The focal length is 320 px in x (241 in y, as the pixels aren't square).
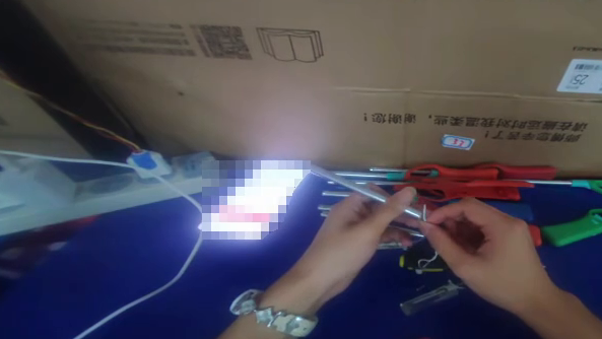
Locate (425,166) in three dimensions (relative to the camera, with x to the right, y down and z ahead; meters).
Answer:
(0.168, -0.005, 0.433)

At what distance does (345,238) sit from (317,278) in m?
0.040

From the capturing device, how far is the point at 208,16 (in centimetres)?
36.3

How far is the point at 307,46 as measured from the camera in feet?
1.155

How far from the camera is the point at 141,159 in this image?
19.07 inches

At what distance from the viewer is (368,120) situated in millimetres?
413

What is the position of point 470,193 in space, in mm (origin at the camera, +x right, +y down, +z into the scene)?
(212, 41, 379)

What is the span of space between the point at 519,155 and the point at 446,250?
0.861ft

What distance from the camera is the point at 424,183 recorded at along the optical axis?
0.407 metres

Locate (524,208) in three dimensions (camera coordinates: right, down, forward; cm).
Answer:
(27.1, 6.5, 34.5)

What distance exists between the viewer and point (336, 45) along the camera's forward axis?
1.114ft

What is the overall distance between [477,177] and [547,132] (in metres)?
0.121

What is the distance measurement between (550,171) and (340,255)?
35.5 cm

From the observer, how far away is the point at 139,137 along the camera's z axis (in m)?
0.543

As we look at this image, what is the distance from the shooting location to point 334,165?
504mm

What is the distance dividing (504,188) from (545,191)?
0.060m

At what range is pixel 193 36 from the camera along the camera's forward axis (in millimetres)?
385
